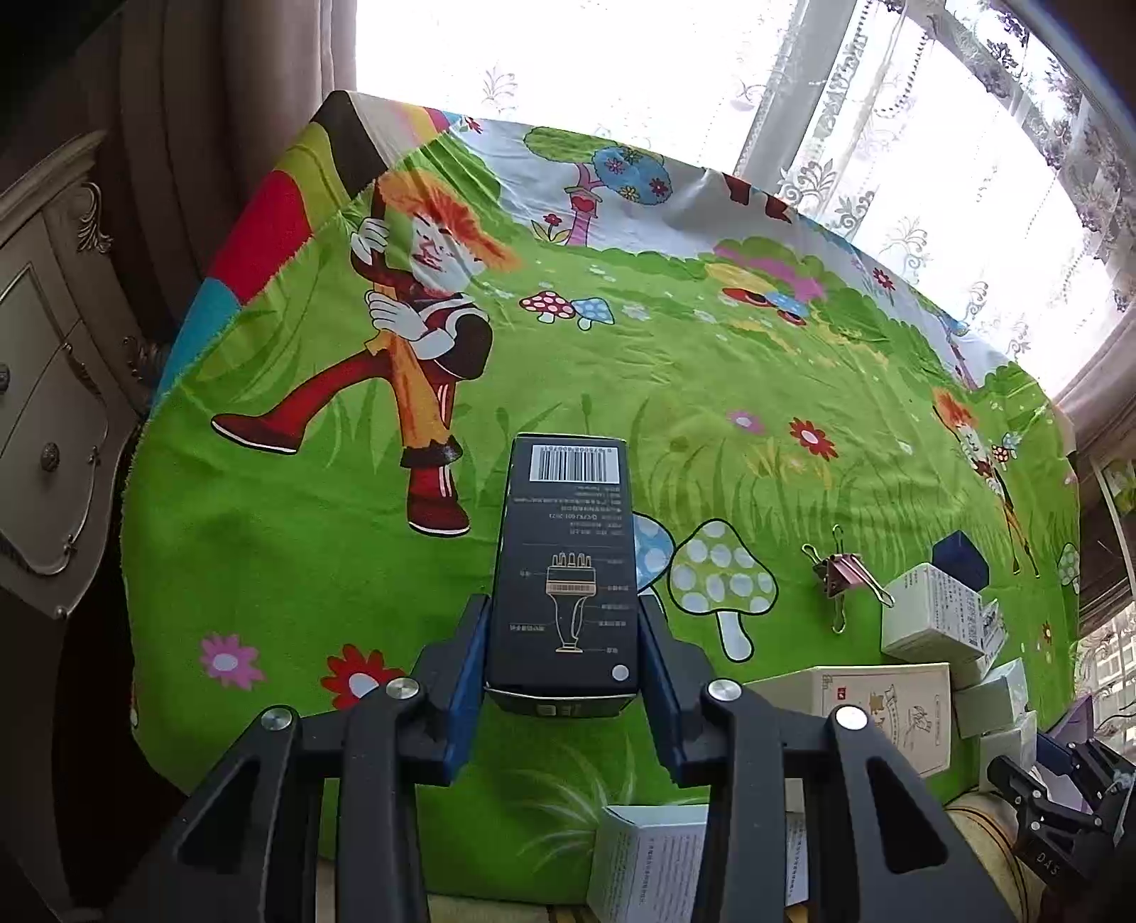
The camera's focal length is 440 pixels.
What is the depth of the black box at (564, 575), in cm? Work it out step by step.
Real size ≈ 3.7 cm
Edges: (495, 572), (635, 579)
Size in the image = sqrt((635 - 495)^2 + (579 - 572)^2) = 140 px
Distance from the camera = focal length * real size / size in the image = 440 * 3.7 / 140 = 11.6 cm
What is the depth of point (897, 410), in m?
0.32
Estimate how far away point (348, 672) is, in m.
0.13
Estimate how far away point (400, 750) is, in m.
0.06
